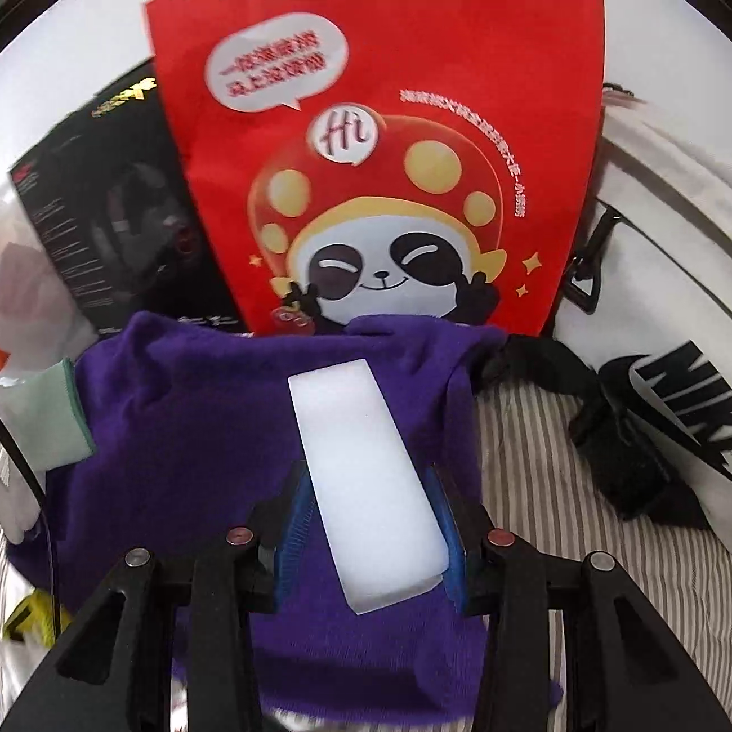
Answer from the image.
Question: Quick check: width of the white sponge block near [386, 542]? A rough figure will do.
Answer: 0.03 metres

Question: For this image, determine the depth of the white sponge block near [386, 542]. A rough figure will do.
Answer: 0.08 metres

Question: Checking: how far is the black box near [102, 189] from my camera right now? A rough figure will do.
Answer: 0.17 metres

